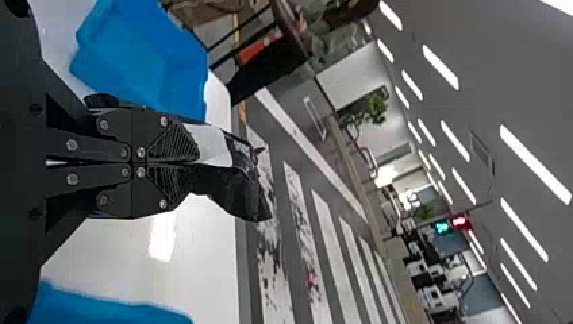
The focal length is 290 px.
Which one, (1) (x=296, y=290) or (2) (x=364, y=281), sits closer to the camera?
(1) (x=296, y=290)

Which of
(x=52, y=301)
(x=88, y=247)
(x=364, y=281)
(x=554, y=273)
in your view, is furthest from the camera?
(x=554, y=273)

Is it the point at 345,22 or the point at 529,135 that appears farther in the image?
the point at 529,135

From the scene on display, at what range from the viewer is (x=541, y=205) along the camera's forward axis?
4.27 m

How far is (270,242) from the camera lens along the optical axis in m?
2.36

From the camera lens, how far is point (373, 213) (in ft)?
23.57

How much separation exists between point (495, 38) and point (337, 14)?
7.167 ft

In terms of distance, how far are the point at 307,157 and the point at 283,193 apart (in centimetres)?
172.2

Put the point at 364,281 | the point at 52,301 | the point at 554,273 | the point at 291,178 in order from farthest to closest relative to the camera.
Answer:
the point at 554,273 → the point at 364,281 → the point at 291,178 → the point at 52,301

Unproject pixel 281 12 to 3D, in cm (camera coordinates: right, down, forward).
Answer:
(-5.8, -92.2, 181.7)

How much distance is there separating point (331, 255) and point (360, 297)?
2.405 feet

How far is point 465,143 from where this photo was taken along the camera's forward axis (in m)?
6.11

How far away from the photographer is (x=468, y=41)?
3895mm

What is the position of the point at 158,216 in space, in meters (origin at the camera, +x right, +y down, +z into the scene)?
(-0.211, 0.090, 0.467)

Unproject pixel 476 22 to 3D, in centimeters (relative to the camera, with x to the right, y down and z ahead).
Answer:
(221.6, -166.0, 347.8)

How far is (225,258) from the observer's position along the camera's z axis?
56.0 centimetres

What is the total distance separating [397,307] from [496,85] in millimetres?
4141

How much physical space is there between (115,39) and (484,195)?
26.007 feet

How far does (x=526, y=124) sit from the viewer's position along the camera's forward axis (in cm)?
354.8

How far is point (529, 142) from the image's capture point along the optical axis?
145.20 inches

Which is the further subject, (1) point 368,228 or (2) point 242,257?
(1) point 368,228

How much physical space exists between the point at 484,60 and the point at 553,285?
471.4 centimetres

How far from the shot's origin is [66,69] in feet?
1.47
